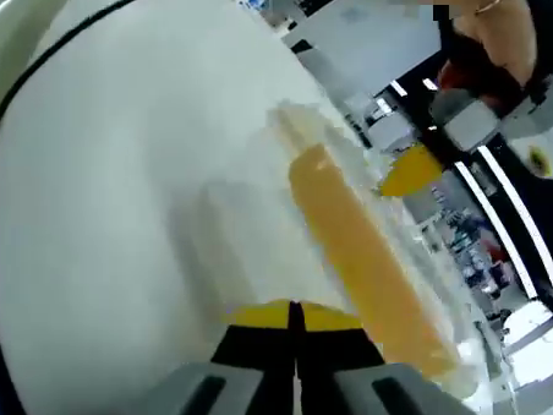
- what depth is the surface at column 354, row 89 at
Measure in feet.
= 10
- Depth to the surface at column 400, row 93, please. Measure in feet.
= 14
- How much more distant than the surface at column 458, row 134 is the surface at column 343, row 99? Measure in feet.
= 9
